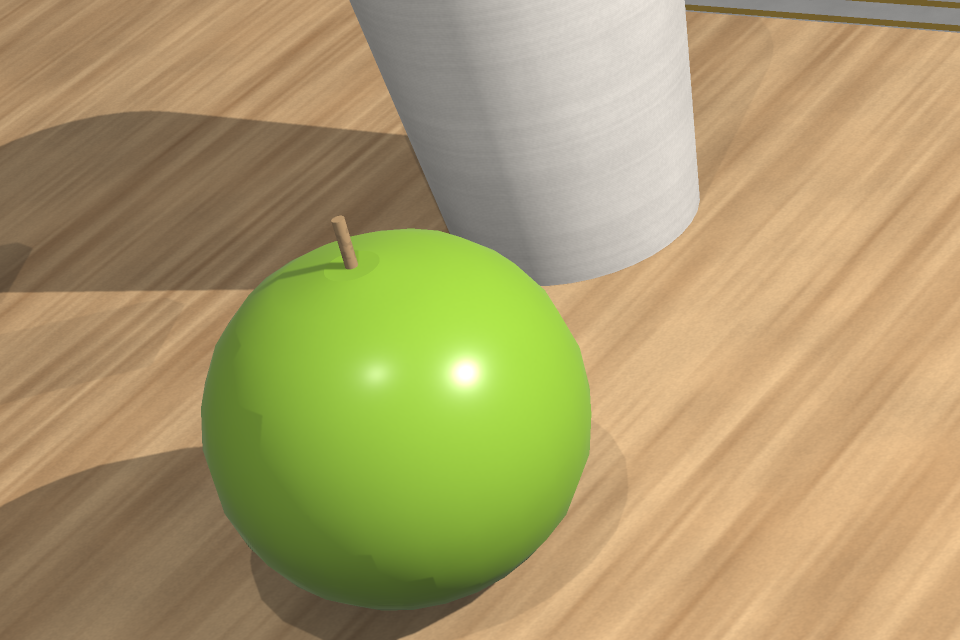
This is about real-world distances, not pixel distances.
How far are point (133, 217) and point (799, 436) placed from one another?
224 mm

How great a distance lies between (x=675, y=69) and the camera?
2.026 ft

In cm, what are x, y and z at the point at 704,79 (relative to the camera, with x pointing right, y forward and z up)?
(5.7, 70.2, 6.1)

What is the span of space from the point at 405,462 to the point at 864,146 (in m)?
0.20

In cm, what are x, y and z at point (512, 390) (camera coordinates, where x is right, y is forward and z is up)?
(0.6, 50.2, -1.3)

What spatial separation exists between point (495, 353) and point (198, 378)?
0.15 m

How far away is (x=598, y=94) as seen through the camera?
60.2 centimetres

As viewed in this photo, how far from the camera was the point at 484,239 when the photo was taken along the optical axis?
630mm

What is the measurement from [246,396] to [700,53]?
247 mm

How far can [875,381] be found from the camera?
22.31 inches

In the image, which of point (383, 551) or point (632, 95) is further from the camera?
point (632, 95)

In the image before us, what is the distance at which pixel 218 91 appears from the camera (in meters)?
0.77

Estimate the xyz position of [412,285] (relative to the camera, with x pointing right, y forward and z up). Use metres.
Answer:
(-0.012, 0.506, 0.006)

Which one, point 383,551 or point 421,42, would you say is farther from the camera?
point 421,42

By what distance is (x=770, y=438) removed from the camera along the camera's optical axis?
1.830 feet

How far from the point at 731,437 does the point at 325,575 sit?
97 mm

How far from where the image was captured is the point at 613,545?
53.9 cm

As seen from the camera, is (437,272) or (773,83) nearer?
(437,272)

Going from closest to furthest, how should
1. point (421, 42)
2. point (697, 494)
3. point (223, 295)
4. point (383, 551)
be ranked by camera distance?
point (383, 551) < point (697, 494) < point (421, 42) < point (223, 295)

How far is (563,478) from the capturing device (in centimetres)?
51.5

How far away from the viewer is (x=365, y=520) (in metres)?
0.50

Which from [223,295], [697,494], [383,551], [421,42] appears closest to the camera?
[383,551]

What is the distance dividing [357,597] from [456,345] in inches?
2.09
